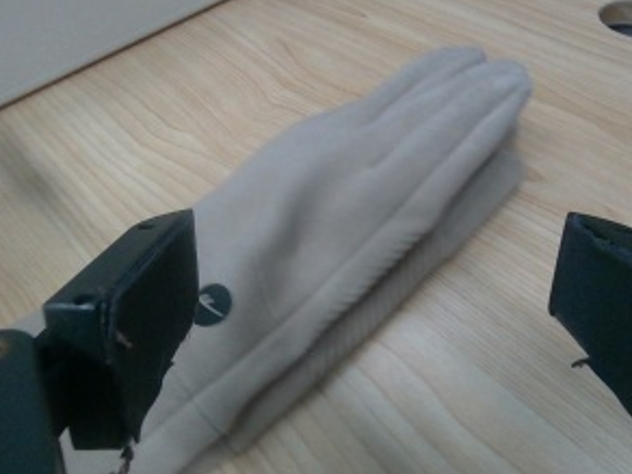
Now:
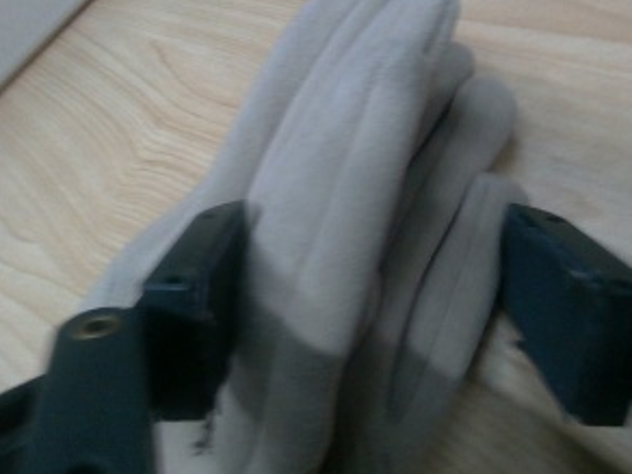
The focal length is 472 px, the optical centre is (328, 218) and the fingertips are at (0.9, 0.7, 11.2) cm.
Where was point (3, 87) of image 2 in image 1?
[149, 36]
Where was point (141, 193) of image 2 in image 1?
[272, 121]
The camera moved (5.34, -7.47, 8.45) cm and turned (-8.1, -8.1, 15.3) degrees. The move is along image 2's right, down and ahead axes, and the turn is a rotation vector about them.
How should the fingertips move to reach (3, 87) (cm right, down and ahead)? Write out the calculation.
Match in image 1: (149, 36)
Lens distortion: small
Corrected for the turn = (149, 36) rotated by (8.1, 8.1, -15.3) degrees = (163, 14)
Shift in x = 163 - 3 = 160 px
Pixels from centre = 163 - 328 = -165 px
Depth = (focal length * move right - pixels from centre * move ahead) / shift = (472 * 5.34 - (-165) * 8.45) / 160 = (2520.48 - (-1394.25)) / 160 = 3914.73 / 160 = 24.5 cm
Right of the camera ≈ -17.1 cm
Down from the camera ≈ -6.8 cm
Offset = (right, down, depth) - fingertips = (-17.1, -6.8, 24.5) - (0.9, 0.7, 11.2) = (-18.0, -7.5, 13.3) cm
Would the fingertips close on that exact spot? no
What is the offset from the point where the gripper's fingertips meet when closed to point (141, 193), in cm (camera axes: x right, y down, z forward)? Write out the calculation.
Match in image 1: (272, 121)
Lens distortion: small
Corrected for the turn = (272, 121) rotated by (8.1, 8.1, -15.3) degrees = (304, 61)
Shift in x = 304 - 141 = 163 px
Pixels from centre = 304 - 328 = -24 px
Depth = (focal length * move right - pixels from centre * move ahead) / shift = (472 * 5.34 - (-24) * 8.45) / 163 = (2520.48 - (-202.8)) / 163 = 2723.28 / 163 = 16.7 cm
Right of the camera = (x - centre x) * depth / focal length = (141 - 328) * 16.7 / 472 = -6.6 cm
Down from the camera = (y - centre y) * depth / focal length = (193 - 218) * 16.7 / 472 = -0.9 cm
Offset = (right, down, depth) - fingertips = (-6.6, -0.9, 16.7) - (0.9, 0.7, 11.2) = (-7.5, -1.6, 5.5) cm
Would the fingertips close on that exact spot? no
